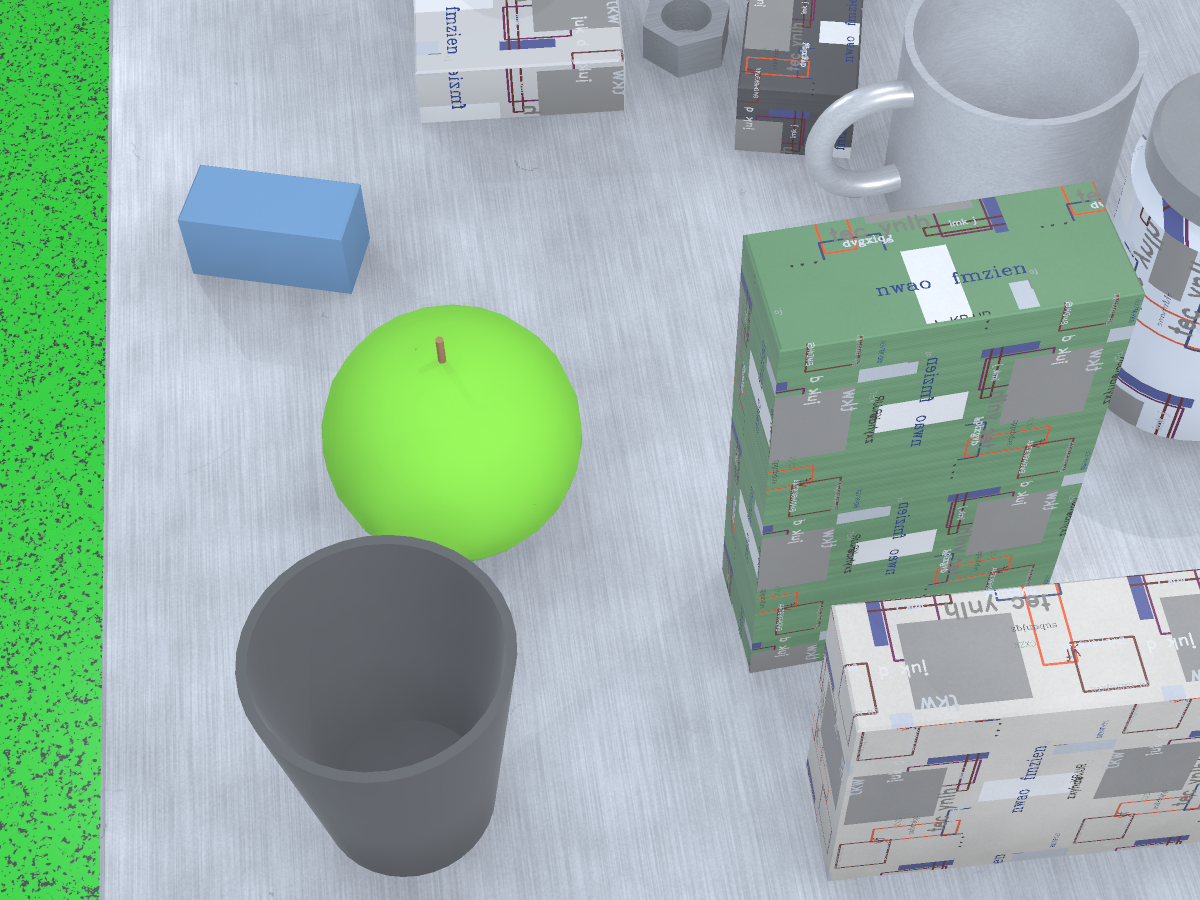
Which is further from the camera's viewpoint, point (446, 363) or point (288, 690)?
point (446, 363)

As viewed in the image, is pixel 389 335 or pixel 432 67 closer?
pixel 389 335

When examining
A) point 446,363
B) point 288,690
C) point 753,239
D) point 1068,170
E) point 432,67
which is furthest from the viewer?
point 432,67

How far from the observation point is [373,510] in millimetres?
595

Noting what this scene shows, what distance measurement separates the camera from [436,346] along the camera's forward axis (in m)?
0.582

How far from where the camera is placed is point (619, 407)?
674mm

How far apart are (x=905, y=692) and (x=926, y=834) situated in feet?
0.238

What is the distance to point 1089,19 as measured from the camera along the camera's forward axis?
2.285 feet

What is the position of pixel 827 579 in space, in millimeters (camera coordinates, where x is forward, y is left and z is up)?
(571, -68, -39)

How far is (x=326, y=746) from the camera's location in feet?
1.905

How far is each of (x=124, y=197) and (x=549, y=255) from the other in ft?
0.549

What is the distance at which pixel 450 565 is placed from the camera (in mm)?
536

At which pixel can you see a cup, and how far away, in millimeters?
[384, 695], 588 millimeters

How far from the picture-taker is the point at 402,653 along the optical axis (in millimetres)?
574

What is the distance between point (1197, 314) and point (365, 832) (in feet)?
0.993

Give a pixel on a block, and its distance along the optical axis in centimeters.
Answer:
(275, 228), 68.4 centimeters

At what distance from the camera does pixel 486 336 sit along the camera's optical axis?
1.959ft

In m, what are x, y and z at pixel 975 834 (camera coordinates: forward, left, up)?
(0.552, -0.109, -0.111)

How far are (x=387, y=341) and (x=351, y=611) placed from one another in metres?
0.092
